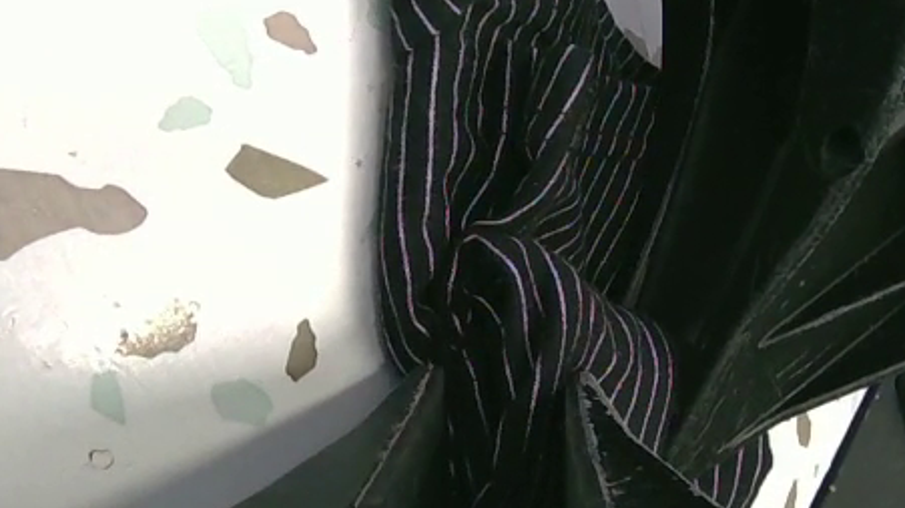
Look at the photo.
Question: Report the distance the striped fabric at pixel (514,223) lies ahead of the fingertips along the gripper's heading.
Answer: 3.0 centimeters more.

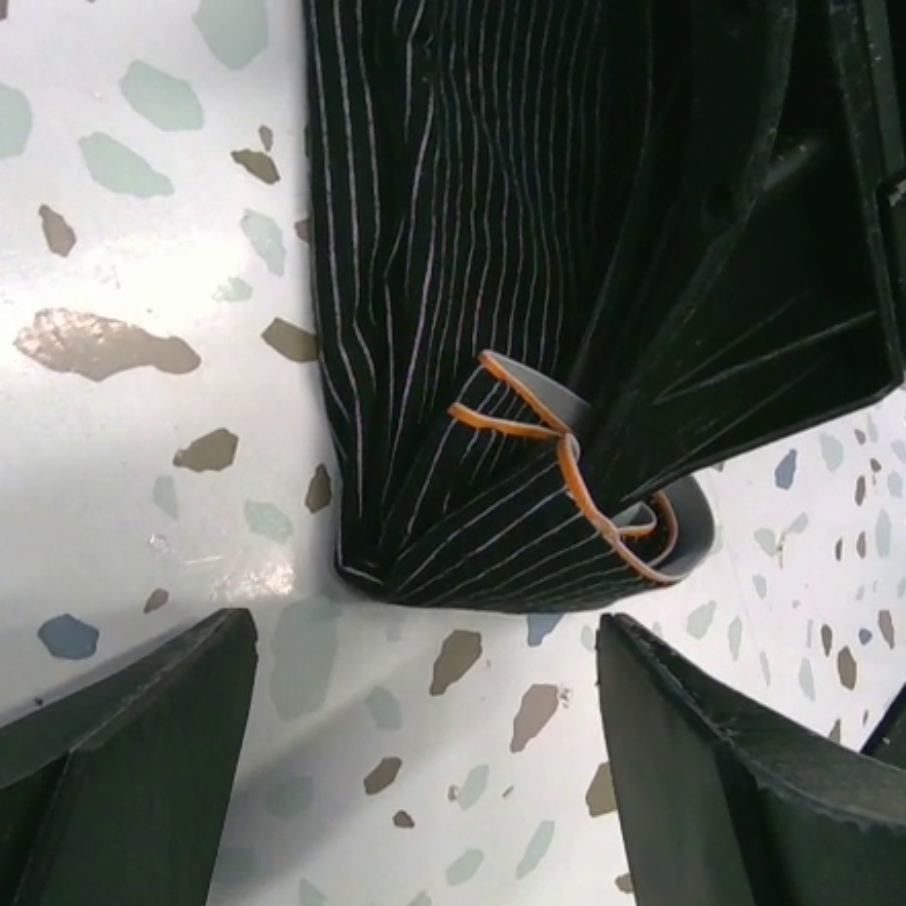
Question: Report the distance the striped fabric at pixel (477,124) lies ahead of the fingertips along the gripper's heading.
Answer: 11.6 centimeters more.

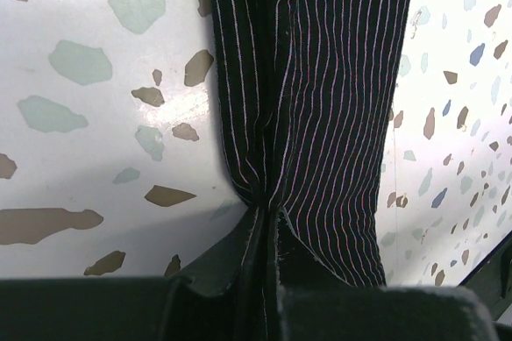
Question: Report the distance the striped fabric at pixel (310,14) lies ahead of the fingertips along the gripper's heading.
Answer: 5.2 centimeters more.

